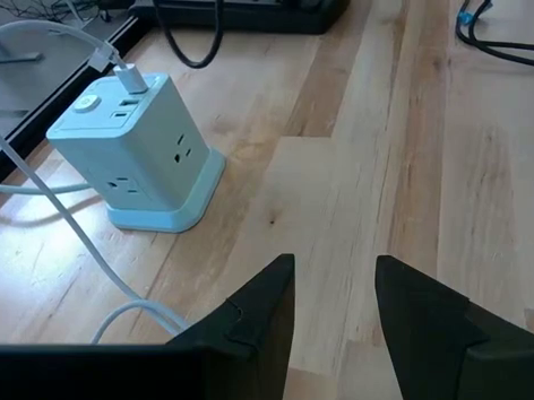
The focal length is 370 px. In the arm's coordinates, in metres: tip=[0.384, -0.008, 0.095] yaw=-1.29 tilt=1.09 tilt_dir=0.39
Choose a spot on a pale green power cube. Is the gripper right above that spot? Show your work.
Pale green power cube: at (137, 154)
Going straight down, the gripper lands at: (364, 378)
Error right in the image ≈ -0.119 m
Error up in the image ≈ 0.113 m
Image right, in the arm's axes = (cos(yaw), sin(yaw)) = (cos(-1.29), sin(-1.29)) = (0.277, -0.961)
Image up, in the arm's axes = (-sin(yaw), cos(yaw)) = (0.961, 0.277)
Move = error right · image right + error up · image up = -0.119 · (0.277, -0.961) + 0.113 · (0.961, 0.277) = (0.076, 0.146) m
Goal = tip + move = (0.384, -0.008) + (0.076, 0.146) = (0.460, 0.138) m
Length of the move = √(0.076² + 0.146²) = 0.165 m
Lined up (within 0.02 m)? 0.165 ≥ 0.02, so no
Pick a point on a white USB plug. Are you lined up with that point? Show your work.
White USB plug: at (129, 77)
Going straight down, the gripper lands at: (364, 378)
Error right in the image ≈ -0.120 m
Error up in the image ≈ 0.152 m
Image right, in the arm's axes = (cos(yaw), sin(yaw)) = (cos(-1.29), sin(-1.29)) = (0.277, -0.961)
Image up, in the arm's axes = (-sin(yaw), cos(yaw)) = (0.961, 0.277)
Move = error right · image right + error up · image up = -0.120 · (0.277, -0.961) + 0.152 · (0.961, 0.277) = (0.113, 0.157) m
Goal = tip + move = (0.384, -0.008) + (0.113, 0.157) = (0.497, 0.149) m
Length of the move = √(0.113² + 0.157²) = 0.193 m
Lined up (within 0.02 m)? 0.193 ≥ 0.02, so no
